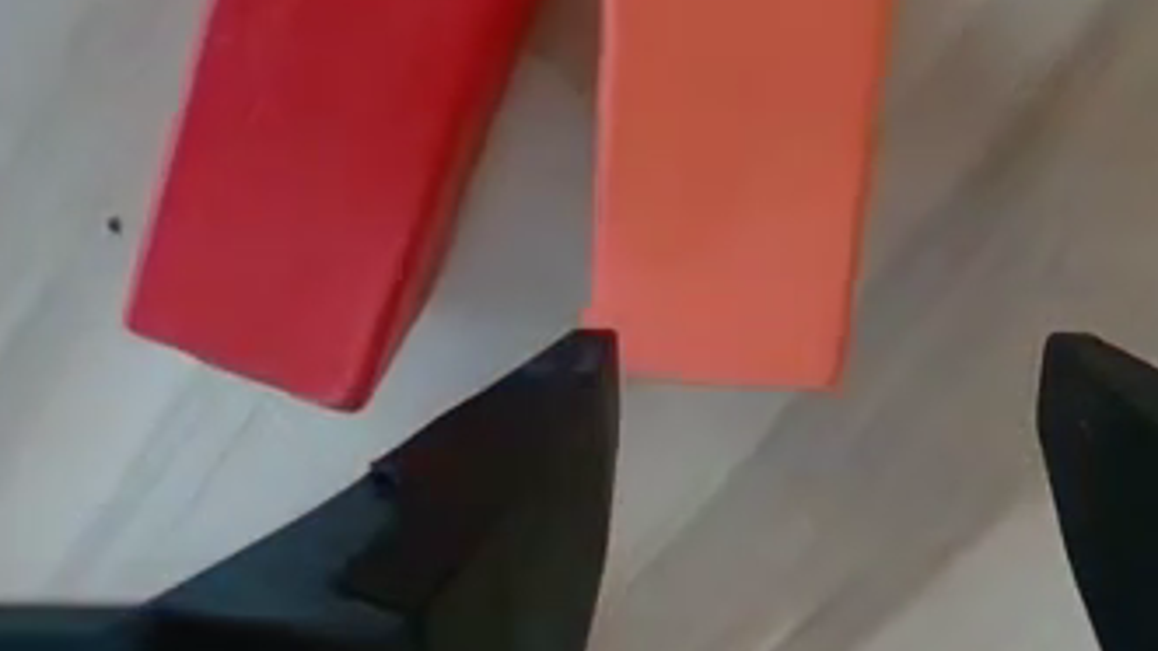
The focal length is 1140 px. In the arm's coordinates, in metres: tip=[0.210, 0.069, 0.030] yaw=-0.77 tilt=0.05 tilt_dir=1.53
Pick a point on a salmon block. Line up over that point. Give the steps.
Salmon block: at (743, 103)
Spot straight below the gripper: (843, 324)
Error right in the picture ≈ -0.010 m
Error up in the picture ≈ 0.025 m
Picture right, in the arm's axes = (cos(yaw), sin(yaw)) = (cos(-0.77), sin(-0.77)) = (0.718, -0.696)
Picture up, in the arm's axes = (-sin(yaw), cos(yaw)) = (0.696, 0.718)
Move = error right × picture right + error up × picture up = -0.010 × (0.718, -0.696) + 0.025 × (0.696, 0.718) = (0.010, 0.025) m
New position = tip + move = (0.210, 0.069) + (0.010, 0.025) = (0.220, 0.094) m
Length of the move = √(0.010² + 0.025²) = 0.027 m
Lined up already (within 0.02 m)? 0.027 ≥ 0.02, so no
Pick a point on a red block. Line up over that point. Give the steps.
Red block: at (344, 113)
Spot straight below the gripper: (843, 324)
Error right in the picture ≈ -0.051 m
Error up in the picture ≈ 0.024 m
Picture right, in the arm's axes = (cos(yaw), sin(yaw)) = (cos(-0.77), sin(-0.77)) = (0.718, -0.696)
Picture up, in the arm's axes = (-sin(yaw), cos(yaw)) = (0.696, 0.718)
Move = error right × picture right + error up × picture up = -0.051 × (0.718, -0.696) + 0.024 × (0.696, 0.718) = (-0.020, 0.053) m
New position = tip + move = (0.210, 0.069) + (-0.020, 0.053) = (0.190, 0.122) m
Length of the move = √((-0.020)² + 0.053²) = 0.057 m
Lined up already (within 0.02 m)? 0.057 ≥ 0.02, so no
